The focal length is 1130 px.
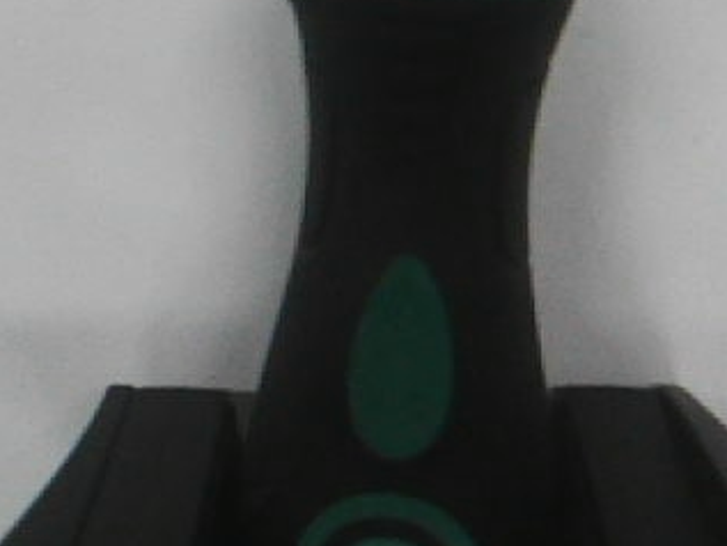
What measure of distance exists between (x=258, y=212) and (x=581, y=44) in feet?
0.124

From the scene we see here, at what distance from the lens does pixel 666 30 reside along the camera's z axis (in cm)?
11.5

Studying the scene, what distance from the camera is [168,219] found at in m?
0.121

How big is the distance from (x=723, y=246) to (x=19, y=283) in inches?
2.96

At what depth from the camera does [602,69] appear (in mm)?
116

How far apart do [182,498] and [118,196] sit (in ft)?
0.131

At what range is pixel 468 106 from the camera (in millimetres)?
94

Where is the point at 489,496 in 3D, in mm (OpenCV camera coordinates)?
(11, 19, 99)

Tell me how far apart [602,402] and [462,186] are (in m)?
0.024

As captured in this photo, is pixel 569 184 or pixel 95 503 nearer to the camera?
pixel 95 503

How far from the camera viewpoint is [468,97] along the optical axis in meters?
0.094

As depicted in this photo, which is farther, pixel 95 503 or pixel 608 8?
pixel 608 8

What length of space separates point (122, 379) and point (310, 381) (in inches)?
1.34

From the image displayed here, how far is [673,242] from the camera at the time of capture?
12.0 cm

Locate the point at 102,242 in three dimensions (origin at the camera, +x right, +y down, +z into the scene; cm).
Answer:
(-2.8, -0.3, 12.2)

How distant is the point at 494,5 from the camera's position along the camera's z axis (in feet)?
0.295

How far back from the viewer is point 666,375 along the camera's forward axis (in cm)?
12.3

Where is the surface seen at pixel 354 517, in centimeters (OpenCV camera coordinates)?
(-0.1, 2.1, 9.9)

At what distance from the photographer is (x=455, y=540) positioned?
99 millimetres

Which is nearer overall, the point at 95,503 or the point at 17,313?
the point at 95,503
